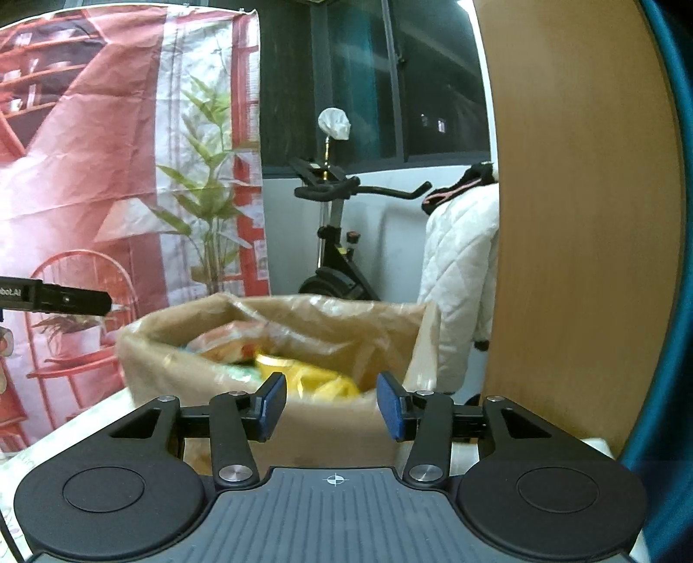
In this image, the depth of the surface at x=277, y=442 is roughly 19.0 centimeters.
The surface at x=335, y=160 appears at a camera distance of 177.6 centimeters.
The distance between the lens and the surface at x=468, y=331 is 71.4 centimeters.
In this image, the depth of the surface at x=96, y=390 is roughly 85.4 centimeters.
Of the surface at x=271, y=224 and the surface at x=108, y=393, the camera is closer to the surface at x=108, y=393.
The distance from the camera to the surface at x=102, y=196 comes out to 77.2 centimeters.
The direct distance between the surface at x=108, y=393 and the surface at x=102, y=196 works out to 65.1 centimeters.
